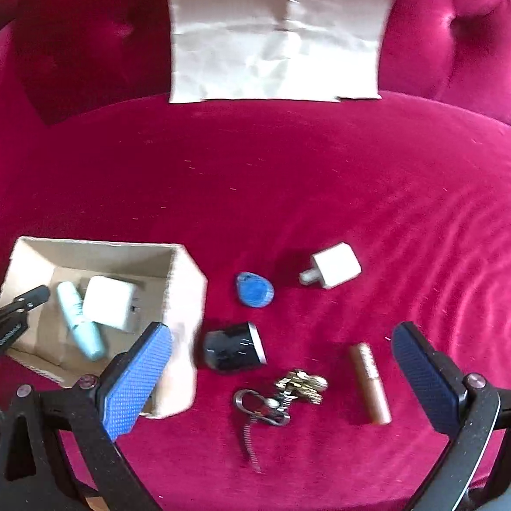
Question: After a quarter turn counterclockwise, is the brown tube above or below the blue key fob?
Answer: above

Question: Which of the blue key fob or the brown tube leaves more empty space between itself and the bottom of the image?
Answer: the blue key fob

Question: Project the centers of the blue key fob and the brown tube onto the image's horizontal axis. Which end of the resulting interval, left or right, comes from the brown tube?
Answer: right

